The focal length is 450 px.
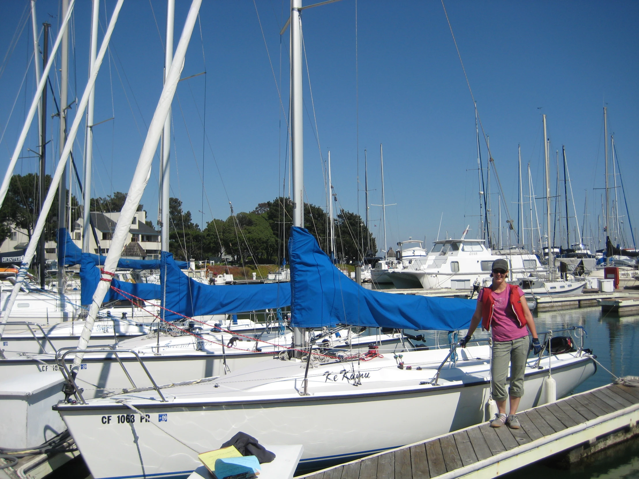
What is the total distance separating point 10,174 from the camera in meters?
9.70

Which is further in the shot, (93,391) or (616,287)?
(616,287)

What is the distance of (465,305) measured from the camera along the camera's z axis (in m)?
7.73

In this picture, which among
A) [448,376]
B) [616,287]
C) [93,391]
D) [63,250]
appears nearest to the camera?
[448,376]

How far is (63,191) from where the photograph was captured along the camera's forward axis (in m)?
13.0

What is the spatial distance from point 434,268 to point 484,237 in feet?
18.8

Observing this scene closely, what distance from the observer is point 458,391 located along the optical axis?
6.43m

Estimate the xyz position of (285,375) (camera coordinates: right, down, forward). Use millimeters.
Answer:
(-506, 2034, 6734)

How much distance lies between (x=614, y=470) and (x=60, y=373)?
27.2 ft

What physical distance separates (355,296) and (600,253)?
63.4 metres

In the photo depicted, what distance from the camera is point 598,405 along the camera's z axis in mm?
6883

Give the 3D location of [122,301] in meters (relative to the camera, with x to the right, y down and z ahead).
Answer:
(-9.32, 2.93, 21.30)

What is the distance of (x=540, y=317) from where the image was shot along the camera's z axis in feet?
74.1

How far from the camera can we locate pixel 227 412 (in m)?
5.68

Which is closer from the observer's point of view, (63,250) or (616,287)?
(63,250)

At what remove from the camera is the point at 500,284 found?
19.1ft

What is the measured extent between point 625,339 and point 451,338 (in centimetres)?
1144

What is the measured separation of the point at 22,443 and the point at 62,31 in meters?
10.1

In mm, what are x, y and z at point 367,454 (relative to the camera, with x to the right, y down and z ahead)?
(664, 2958, 6199)

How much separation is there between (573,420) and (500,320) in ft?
6.58

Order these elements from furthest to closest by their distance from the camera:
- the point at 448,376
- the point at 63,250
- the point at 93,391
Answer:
the point at 63,250 → the point at 93,391 → the point at 448,376

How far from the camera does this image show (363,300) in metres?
7.09

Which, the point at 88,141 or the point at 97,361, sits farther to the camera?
the point at 88,141
